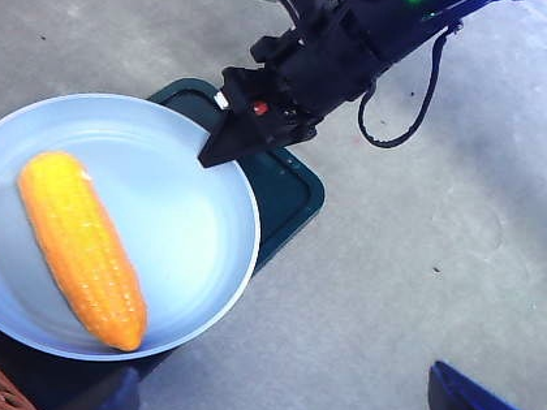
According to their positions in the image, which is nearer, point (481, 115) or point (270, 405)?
point (270, 405)

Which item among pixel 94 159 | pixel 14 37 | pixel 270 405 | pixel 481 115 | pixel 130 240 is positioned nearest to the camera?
pixel 270 405

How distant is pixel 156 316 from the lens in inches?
15.73

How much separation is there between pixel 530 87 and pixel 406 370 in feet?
1.195

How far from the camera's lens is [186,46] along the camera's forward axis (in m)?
0.554

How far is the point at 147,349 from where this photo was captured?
0.358 m

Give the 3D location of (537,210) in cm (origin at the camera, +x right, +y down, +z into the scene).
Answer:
(24.2, 0.5, 54.1)

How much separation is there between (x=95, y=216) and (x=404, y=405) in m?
0.251

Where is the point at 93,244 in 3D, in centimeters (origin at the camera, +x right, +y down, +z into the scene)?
(-11.5, 2.5, 38.1)

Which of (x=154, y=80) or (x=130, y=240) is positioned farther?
(x=154, y=80)

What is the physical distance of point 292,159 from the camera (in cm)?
50.1

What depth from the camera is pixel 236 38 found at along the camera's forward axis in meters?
0.574

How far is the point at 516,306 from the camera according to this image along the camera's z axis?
479 mm

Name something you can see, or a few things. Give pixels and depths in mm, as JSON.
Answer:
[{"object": "plate", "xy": [185, 211], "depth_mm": 453}, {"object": "tray", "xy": [297, 186], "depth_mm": 491}, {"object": "corn", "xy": [81, 249], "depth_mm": 377}]

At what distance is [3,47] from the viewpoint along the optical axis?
1.659 feet

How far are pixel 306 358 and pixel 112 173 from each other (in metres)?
0.202

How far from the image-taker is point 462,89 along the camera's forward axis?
60.8 cm

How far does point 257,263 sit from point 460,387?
0.343 m
